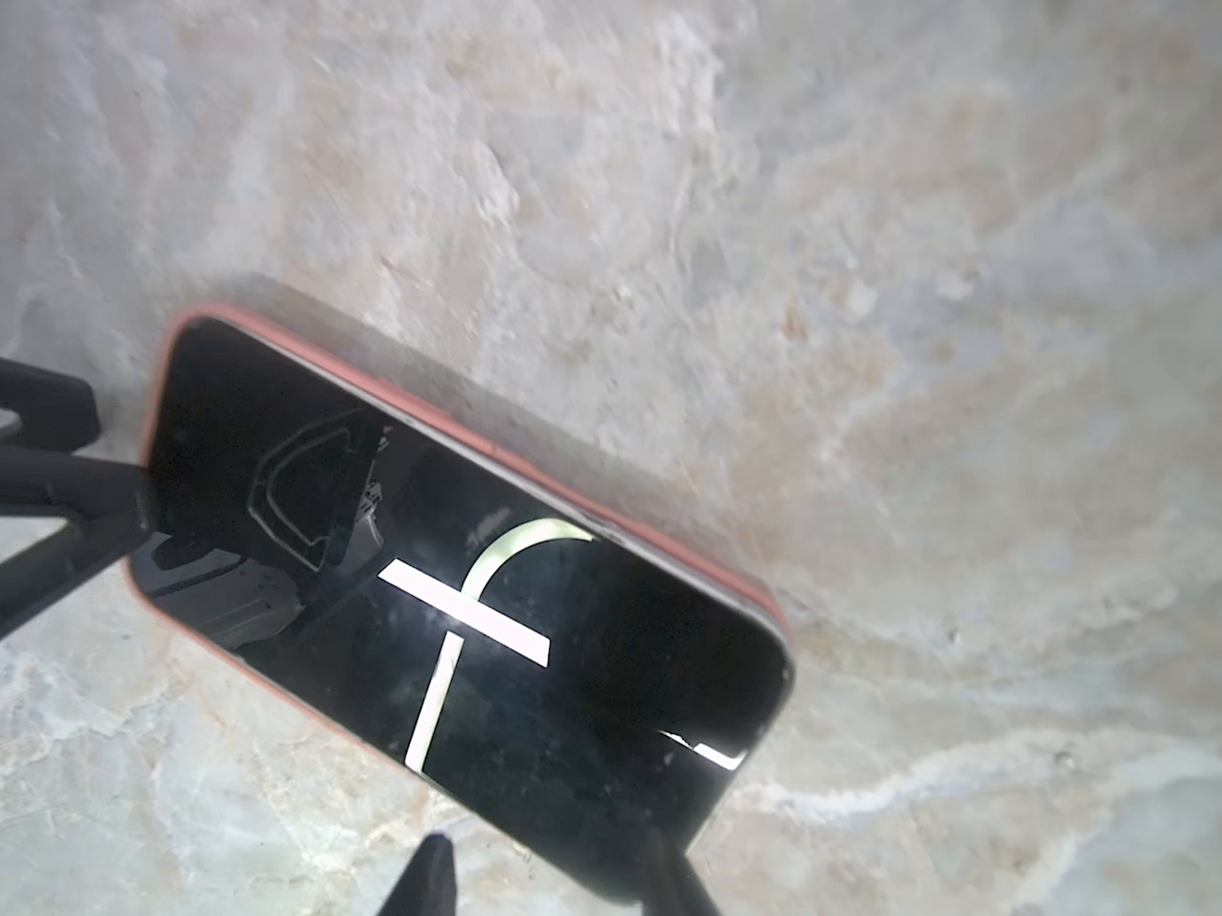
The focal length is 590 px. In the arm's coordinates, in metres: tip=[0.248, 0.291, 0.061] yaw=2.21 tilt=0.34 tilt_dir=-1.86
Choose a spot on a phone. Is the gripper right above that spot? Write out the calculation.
Phone: pixel (500, 629)
Spot straight below the gripper: (580, 733)
Gap right in the image ≈ -0.018 m
Gap up in the image ≈ 0.021 m
Image right, in the arm's axes = (cos(yaw), sin(yaw)) = (cos(2.21), sin(2.21)) = (-0.597, 0.803)
Image up, in the arm's axes = (-sin(yaw), cos(yaw)) = (-0.803, -0.597)
Move = gap right × image right + gap up × image up = -0.018 × (-0.597, 0.803) + 0.021 × (-0.803, -0.597) = (-0.006, -0.027) m
New position = tip + move = (0.248, 0.291) + (-0.006, -0.027) = (0.242, 0.264) m
Distance to move = √((-0.006)² + (-0.027)²) = 0.028 m
Lined up (within 0.02 m)? 0.028 ≥ 0.02, so no
